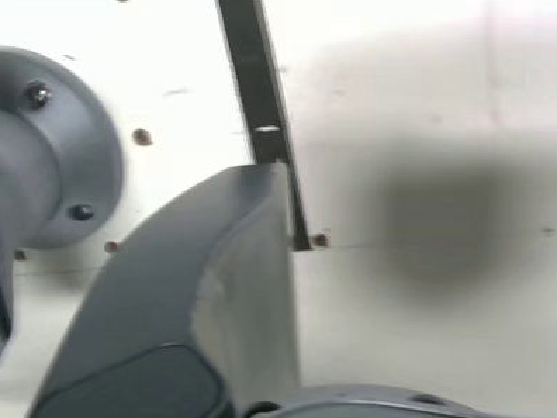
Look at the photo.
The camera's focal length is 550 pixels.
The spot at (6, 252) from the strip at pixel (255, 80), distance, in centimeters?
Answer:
12.8 centimeters
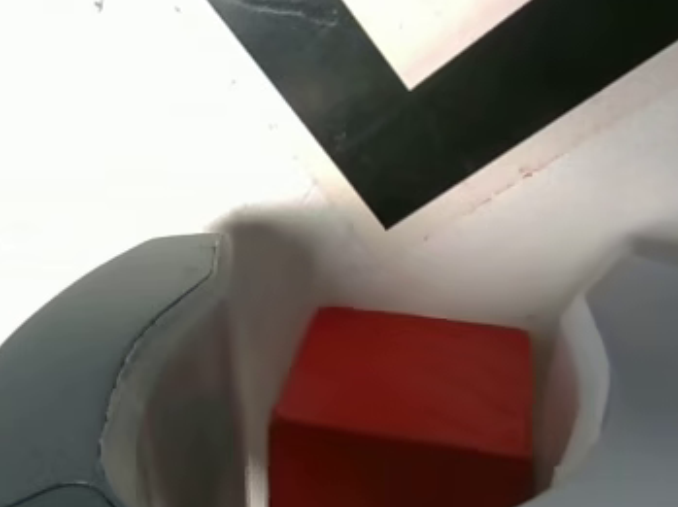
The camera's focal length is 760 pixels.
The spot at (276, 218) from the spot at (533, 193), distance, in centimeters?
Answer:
4.6 centimeters
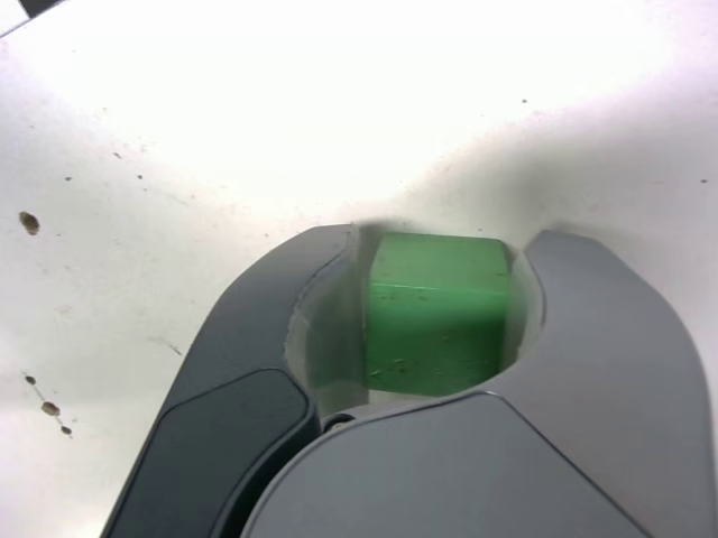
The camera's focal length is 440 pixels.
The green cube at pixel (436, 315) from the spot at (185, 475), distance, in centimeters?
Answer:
7.8 centimeters
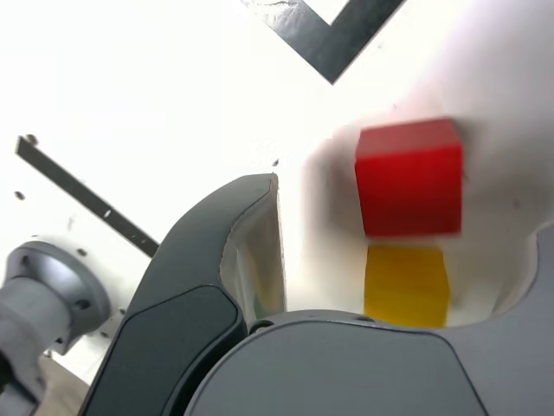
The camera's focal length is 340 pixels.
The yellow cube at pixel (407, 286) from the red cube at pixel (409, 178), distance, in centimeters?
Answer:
6.0 centimeters
